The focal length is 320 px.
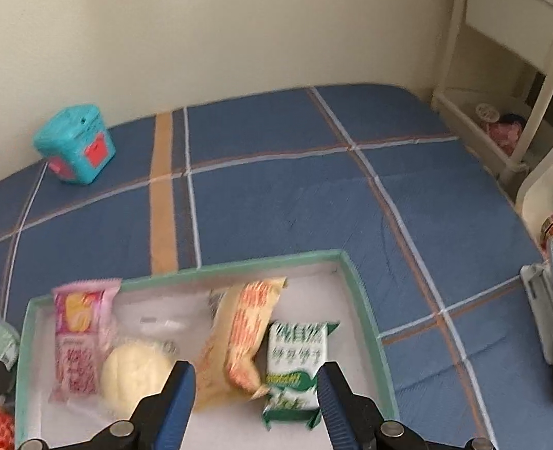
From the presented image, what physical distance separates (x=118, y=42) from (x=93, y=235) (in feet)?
0.91

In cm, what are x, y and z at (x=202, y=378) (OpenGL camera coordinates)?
(-4.8, -9.9, -18.4)

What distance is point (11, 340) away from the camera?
0.666 feet

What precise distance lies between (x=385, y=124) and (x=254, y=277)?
309 mm

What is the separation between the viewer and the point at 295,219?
310mm

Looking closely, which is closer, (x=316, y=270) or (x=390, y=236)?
(x=316, y=270)

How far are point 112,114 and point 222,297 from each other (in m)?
0.38

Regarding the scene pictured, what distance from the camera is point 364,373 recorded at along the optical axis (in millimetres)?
214

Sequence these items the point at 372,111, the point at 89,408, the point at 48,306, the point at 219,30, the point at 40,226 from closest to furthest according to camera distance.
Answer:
the point at 89,408 < the point at 48,306 < the point at 40,226 < the point at 219,30 < the point at 372,111

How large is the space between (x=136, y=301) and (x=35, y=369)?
121 millimetres

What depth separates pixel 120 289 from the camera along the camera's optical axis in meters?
0.24

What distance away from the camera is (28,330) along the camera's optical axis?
0.21 m

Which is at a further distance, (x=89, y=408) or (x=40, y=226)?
(x=40, y=226)

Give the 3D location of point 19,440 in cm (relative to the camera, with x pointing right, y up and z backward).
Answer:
(-20.9, -16.2, -14.5)

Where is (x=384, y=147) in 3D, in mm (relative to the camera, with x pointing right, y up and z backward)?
(139, 105, -389)

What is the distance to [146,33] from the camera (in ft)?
1.17

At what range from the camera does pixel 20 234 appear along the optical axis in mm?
313

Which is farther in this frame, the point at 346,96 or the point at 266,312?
the point at 346,96

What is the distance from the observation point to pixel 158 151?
1.274 ft

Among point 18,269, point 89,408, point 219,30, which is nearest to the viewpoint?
point 89,408

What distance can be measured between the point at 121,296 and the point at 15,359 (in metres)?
0.12

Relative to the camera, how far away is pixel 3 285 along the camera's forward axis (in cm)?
26.6

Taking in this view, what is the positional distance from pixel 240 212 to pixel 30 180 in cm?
36.0
